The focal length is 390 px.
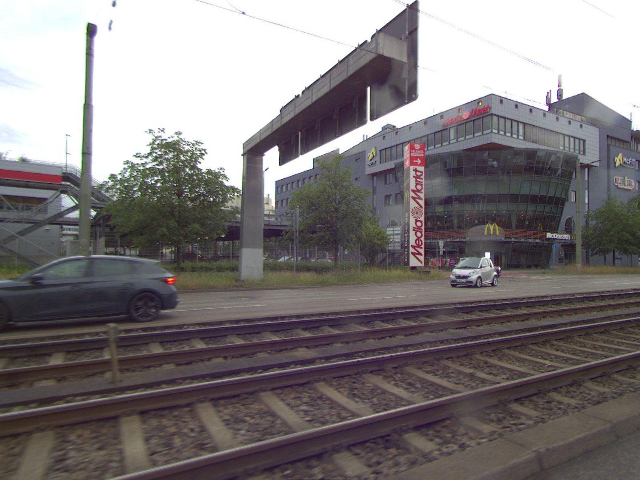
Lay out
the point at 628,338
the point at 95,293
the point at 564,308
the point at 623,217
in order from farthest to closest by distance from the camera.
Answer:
the point at 623,217, the point at 564,308, the point at 95,293, the point at 628,338

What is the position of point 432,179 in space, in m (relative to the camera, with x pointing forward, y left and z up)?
(55.50, -15.88, 8.25)

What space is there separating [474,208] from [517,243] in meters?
7.66

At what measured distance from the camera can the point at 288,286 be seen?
18295 mm

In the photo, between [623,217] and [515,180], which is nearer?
[623,217]

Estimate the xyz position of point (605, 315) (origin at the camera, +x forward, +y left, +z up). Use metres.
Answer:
(8.87, -6.47, -1.64)

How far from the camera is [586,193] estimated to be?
61.3 metres

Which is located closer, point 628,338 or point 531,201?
point 628,338

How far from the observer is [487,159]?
5188 cm

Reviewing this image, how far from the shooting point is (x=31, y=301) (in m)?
7.52

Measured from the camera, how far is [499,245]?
52122 millimetres

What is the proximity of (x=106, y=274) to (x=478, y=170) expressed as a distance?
171 ft

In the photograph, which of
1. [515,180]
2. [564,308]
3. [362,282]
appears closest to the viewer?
[564,308]

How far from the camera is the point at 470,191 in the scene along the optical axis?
5348cm

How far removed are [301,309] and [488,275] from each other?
49.7 ft

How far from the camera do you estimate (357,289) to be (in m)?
15.8

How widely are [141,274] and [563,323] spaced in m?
8.56

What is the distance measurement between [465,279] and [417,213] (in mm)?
10233

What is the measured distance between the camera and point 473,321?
26.7 ft

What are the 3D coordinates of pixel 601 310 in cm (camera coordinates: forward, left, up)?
(915, -659, -158)

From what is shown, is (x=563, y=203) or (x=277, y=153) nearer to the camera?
(x=277, y=153)

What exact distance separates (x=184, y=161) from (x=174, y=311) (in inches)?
552

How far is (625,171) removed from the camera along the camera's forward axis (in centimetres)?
6734
